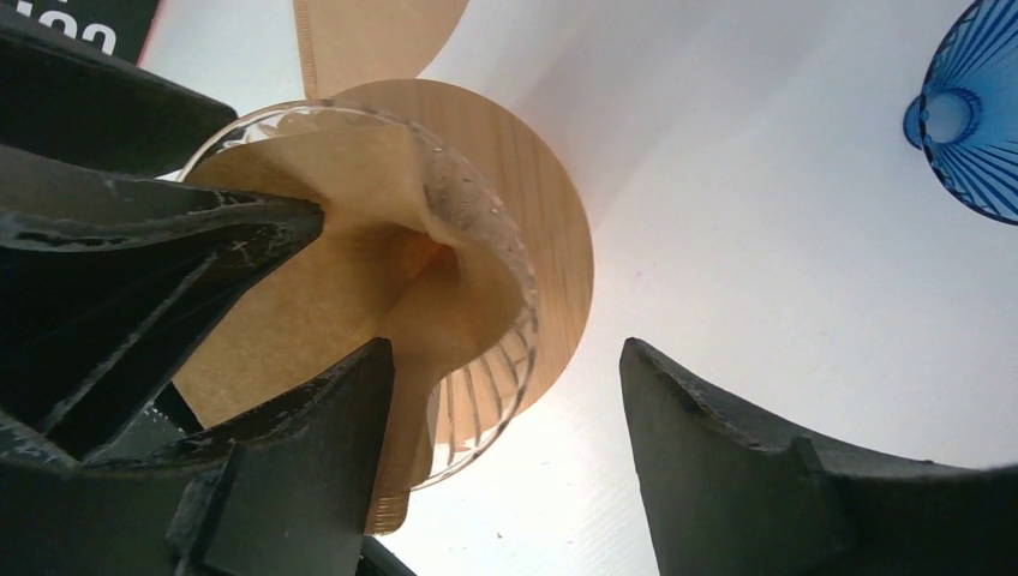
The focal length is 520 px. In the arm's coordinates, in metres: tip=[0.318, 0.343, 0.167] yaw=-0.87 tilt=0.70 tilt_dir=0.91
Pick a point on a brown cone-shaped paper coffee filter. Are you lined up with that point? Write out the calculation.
Brown cone-shaped paper coffee filter: pixel (369, 41)
Going straight down, the gripper lands at: (507, 346)
Gap right in the picture ≈ -0.110 m
Gap up in the picture ≈ 0.124 m
Picture right, in the arm's axes = (cos(yaw), sin(yaw)) = (cos(-0.87), sin(-0.87)) = (0.645, -0.764)
Picture up, in the arm's axes = (-sin(yaw), cos(yaw)) = (0.764, 0.645)
Move = gap right × picture right + gap up × picture up = -0.110 × (0.645, -0.764) + 0.124 × (0.764, 0.645) = (0.024, 0.164) m
New position = tip + move = (0.318, 0.343) + (0.024, 0.164) = (0.342, 0.507) m
Length of the move = √(0.024² + 0.164²) = 0.166 m
Lined up (within 0.02 m)? 0.166 ≥ 0.02, so no
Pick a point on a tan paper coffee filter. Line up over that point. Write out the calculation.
Tan paper coffee filter: pixel (397, 279)
Going straight down, the gripper lands at: (507, 346)
Gap right in the picture ≈ -0.042 m
Gap up in the picture ≈ 0.014 m
Picture right, in the arm's axes = (cos(yaw), sin(yaw)) = (cos(-0.87), sin(-0.87)) = (0.645, -0.764)
Picture up, in the arm's axes = (-sin(yaw), cos(yaw)) = (0.764, 0.645)
Move = gap right × picture right + gap up × picture up = -0.042 × (0.645, -0.764) + 0.014 × (0.764, 0.645) = (-0.016, 0.041) m
New position = tip + move = (0.318, 0.343) + (-0.016, 0.041) = (0.302, 0.384) m
Length of the move = √((-0.016)² + 0.041²) = 0.044 m
Already lined up (within 0.02 m)? 0.044 ≥ 0.02, so no
